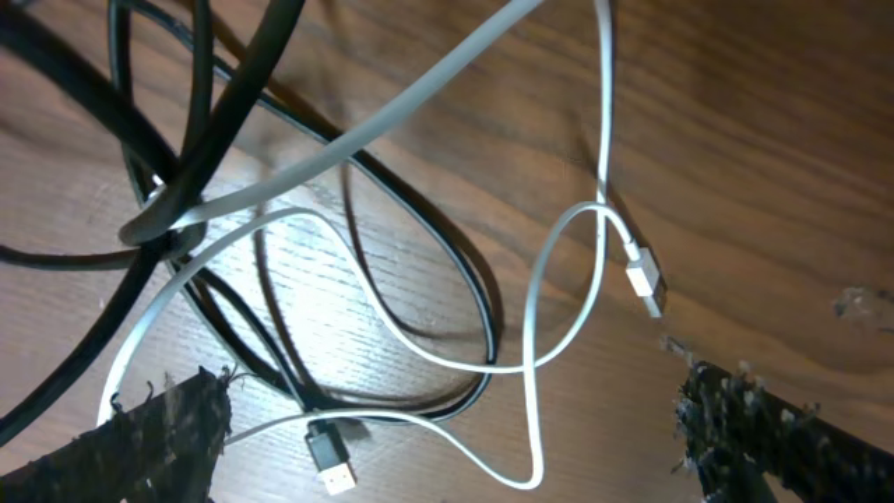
[request] If you want to line up with the plug @ (644,273), is it a left or a right move? Use a full sentence.
[reply] The lateral correction needed for the plug @ (644,273) is to the right.
[request] I need the approach-axis distance from the fingertips to the plug @ (644,273). In mm, please. No need to be exact. Use a full sentence.
[reply] Measured along the approach axis, the fingertips are short of the plug @ (644,273) by 88 mm.
